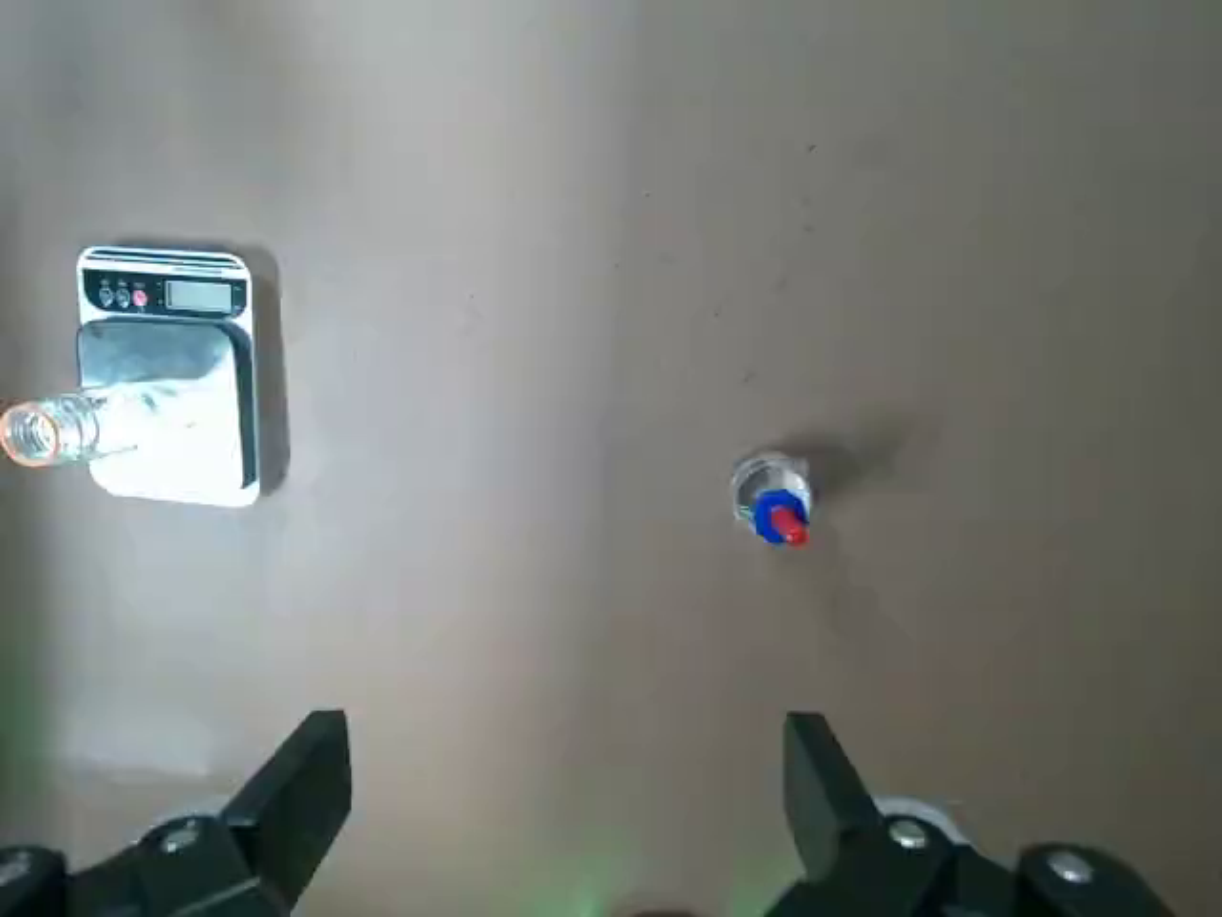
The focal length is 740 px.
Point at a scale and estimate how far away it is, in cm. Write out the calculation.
Pixel: (167, 314)
Opposite edges: (164, 249), (171, 499)
Size in pixels = √((171 - 164)² + (499 - 249)²) = 250 px
True size ≈ 20.1 cm
Distance from the camera = focal length · true size / size in pixels = 740 · 20.1 / 250 = 59.5 cm
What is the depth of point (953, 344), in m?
0.545
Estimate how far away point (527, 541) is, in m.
0.613
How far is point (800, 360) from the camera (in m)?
0.559
